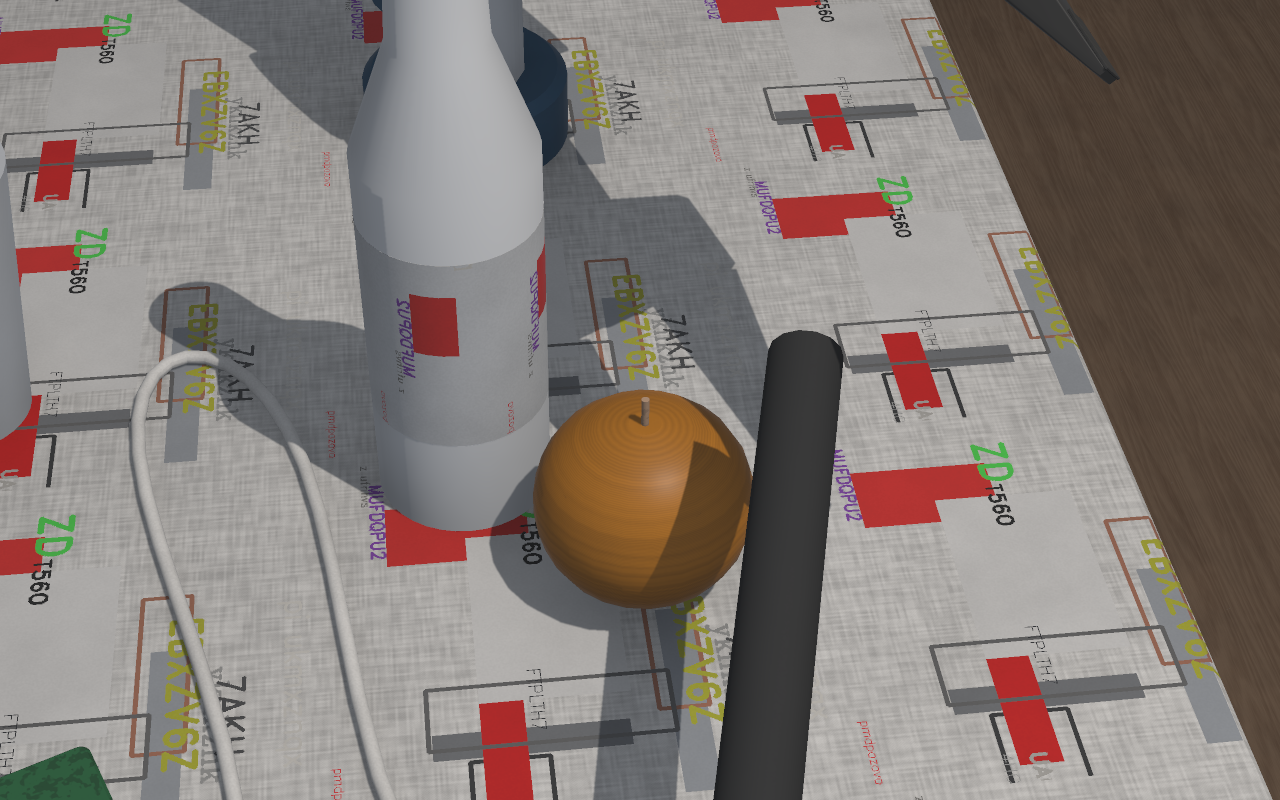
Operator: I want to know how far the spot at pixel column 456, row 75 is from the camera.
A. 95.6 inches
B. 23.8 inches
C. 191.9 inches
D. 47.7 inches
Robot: B.
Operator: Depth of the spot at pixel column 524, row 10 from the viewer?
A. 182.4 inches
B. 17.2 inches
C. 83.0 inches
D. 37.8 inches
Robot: D.
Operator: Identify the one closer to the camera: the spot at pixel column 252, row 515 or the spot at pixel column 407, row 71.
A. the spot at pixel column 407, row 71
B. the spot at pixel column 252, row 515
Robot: A.
